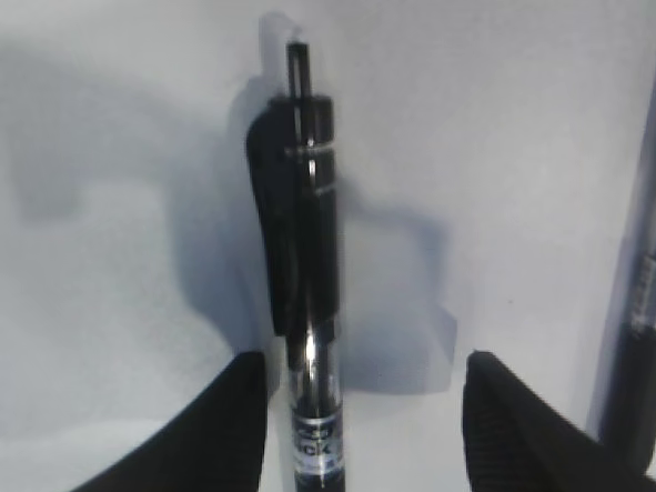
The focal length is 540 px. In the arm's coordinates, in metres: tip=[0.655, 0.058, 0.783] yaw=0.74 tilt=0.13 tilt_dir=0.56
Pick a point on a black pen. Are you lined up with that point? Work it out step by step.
Black pen: pixel (308, 322)
Going straight down, the gripper lands at: (361, 372)
Error right in the picture ≈ -0.012 m
Error up in the picture ≈ 0.019 m
Picture right, in the arm's axes = (cos(yaw), sin(yaw)) = (cos(0.74), sin(0.74)) = (0.738, 0.674)
Picture up, in the arm's axes = (-sin(yaw), cos(yaw)) = (-0.674, 0.738)
Move = error right × picture right + error up × picture up = -0.012 × (0.738, 0.674) + 0.019 × (-0.674, 0.738) = (-0.022, 0.006) m
Target = tip + move = (0.655, 0.058) + (-0.022, 0.006) = (0.633, 0.064) m
Distance to move = √((-0.022)² + 0.006²) = 0.023 m
Lined up (within 0.02 m)? 0.023 ≥ 0.02, so no
